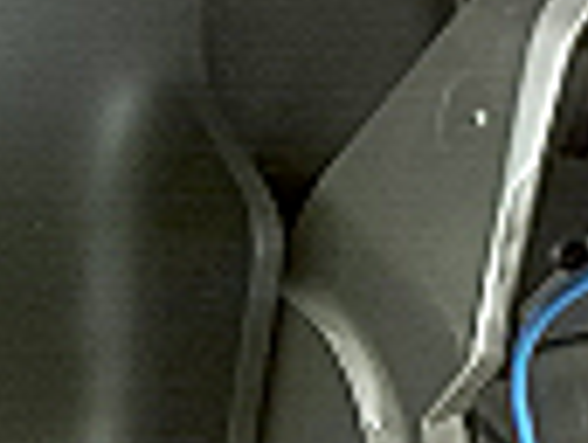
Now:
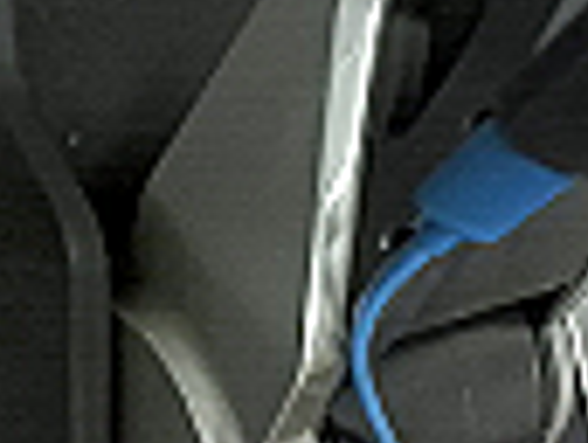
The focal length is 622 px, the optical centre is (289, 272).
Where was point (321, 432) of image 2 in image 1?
[465, 420]
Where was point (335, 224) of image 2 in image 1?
[513, 228]
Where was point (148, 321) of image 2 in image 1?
[314, 305]
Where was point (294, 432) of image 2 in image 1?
[450, 412]
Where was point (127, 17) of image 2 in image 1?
[280, 22]
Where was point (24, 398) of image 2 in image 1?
[192, 359]
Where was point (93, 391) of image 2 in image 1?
[256, 359]
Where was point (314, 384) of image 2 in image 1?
[476, 372]
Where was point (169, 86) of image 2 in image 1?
[308, 88]
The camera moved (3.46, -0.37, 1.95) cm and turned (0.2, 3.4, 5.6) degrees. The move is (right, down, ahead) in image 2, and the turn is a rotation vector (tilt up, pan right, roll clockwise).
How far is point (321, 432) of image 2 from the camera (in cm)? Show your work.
Same point in image 1: (465, 420)
Lens distortion: small
Corrected for the turn = (465, 420) rotated by (-0.2, -3.4, -5.6) degrees = (439, 404)
Shift in x = 439 - 321 = 118 px
Pixels from centre = 439 - 289 = 150 px
Depth = (focal length * move right - pixels from centre * move ahead) / shift = (622 * 3.46 - 150 * 1.95) / 118 = (2152.12 - 292.5) / 118 = 1859.62 / 118 = 15.8 cm
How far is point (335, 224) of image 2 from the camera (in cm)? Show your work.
Same point in image 1: (513, 228)
Lens distortion: small
Corrected for the turn = (513, 228) rotated by (-0.2, -3.4, -5.6) degrees = (467, 212)
Shift in x = 467 - 335 = 132 px
Pixels from centre = 467 - 289 = 178 px
Depth = (focal length * move right - pixels from centre * move ahead) / shift = (622 * 3.46 - 178 * 1.95) / 132 = (2152.12 - 347.1) / 132 = 1805.02 / 132 = 13.7 cm
